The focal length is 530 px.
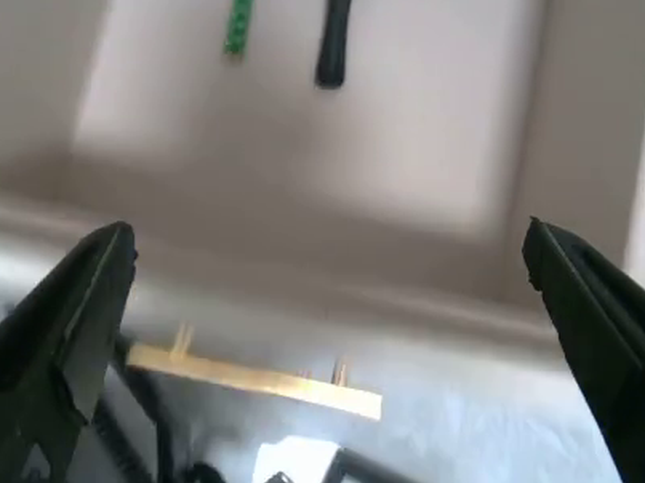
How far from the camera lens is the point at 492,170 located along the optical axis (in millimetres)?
416

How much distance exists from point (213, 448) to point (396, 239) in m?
0.425

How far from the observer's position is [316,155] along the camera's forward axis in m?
0.403

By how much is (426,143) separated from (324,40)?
11.2 cm

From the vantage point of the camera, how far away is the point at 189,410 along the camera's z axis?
0.662 m

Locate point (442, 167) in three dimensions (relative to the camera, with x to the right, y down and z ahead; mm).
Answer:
(93, -58, 415)

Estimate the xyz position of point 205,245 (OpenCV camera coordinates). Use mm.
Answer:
(-88, 3, 387)

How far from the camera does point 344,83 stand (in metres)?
0.408

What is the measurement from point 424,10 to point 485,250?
19.7 centimetres

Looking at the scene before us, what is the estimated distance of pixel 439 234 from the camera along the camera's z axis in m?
0.413

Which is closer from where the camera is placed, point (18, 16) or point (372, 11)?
point (18, 16)

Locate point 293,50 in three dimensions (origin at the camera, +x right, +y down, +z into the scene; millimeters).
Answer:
(-23, -148, 405)

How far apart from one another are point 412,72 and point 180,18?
0.185 metres

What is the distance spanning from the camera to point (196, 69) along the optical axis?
1.294 ft

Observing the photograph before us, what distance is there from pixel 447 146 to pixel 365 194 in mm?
76

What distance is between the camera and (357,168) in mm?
406

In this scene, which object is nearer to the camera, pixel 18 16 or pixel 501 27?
pixel 18 16

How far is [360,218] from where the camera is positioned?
0.405 m

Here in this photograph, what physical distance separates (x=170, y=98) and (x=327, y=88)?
4.73 inches

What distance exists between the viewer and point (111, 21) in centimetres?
38.8

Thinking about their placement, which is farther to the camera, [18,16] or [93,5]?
[93,5]
